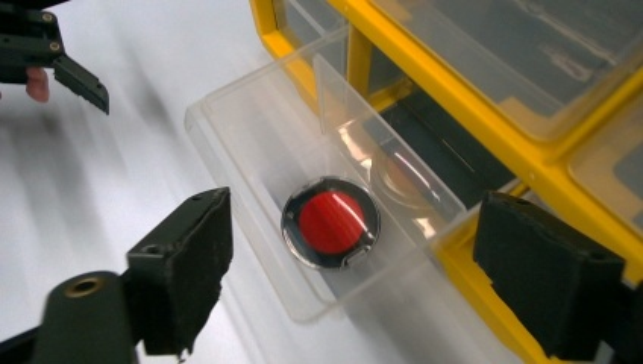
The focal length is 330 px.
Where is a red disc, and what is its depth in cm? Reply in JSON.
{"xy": [331, 217], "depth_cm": 20.7}
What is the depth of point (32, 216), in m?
0.252
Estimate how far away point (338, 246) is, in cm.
19.8
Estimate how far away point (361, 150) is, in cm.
25.3
